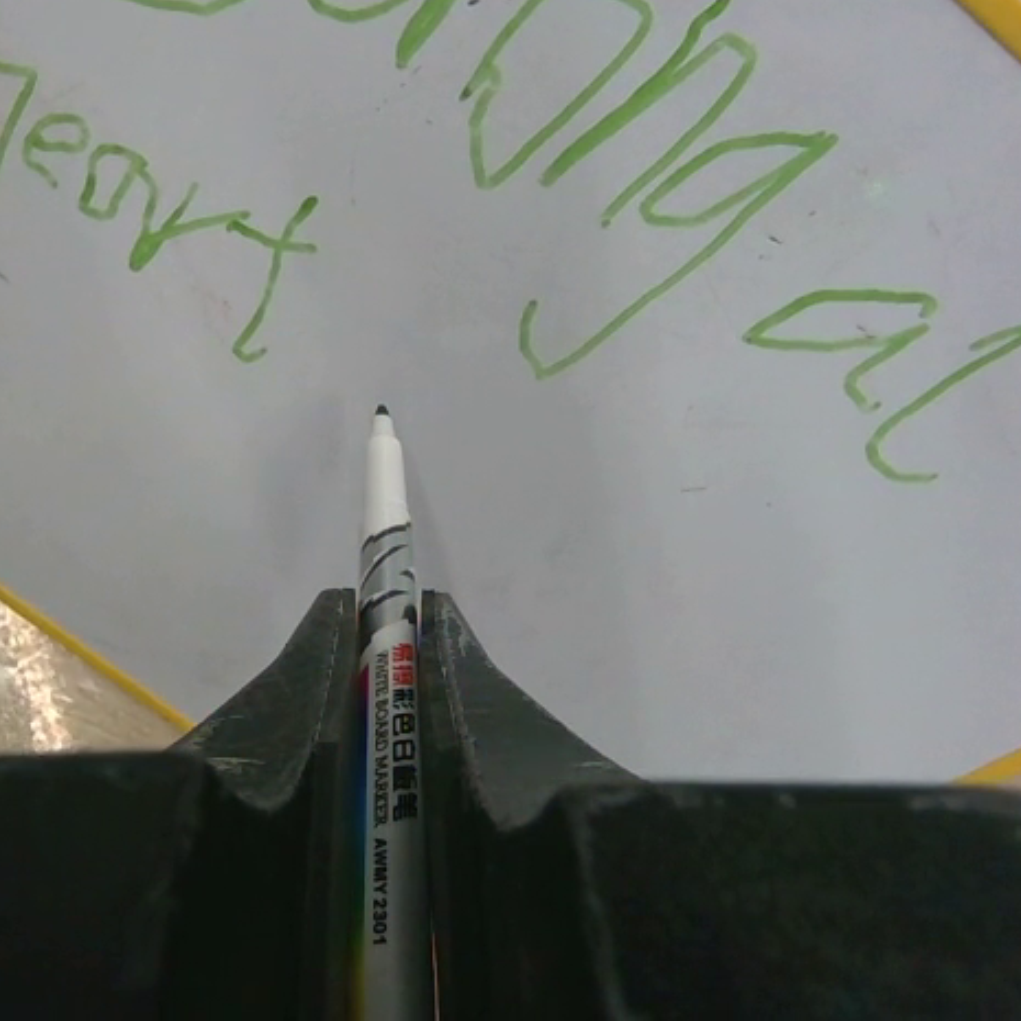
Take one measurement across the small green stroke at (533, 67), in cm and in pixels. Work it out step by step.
Real size ~ 2.0 cm
Edges: (499, 35), (579, 110)
Apparent size = sqrt((579 - 499)**2 + (110 - 35)**2) = 110 px
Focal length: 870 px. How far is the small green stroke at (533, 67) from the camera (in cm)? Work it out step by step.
Distance from the camera = focal length * real size / apparent size = 870 * 2.0 / 110 = 15.8 cm
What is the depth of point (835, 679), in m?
0.199
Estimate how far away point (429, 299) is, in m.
0.182
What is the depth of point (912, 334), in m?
0.161
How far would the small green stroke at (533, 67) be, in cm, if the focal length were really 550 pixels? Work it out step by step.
Distance from the camera = focal length * real size / apparent size = 550 * 2.0 / 110 = 10.0 cm
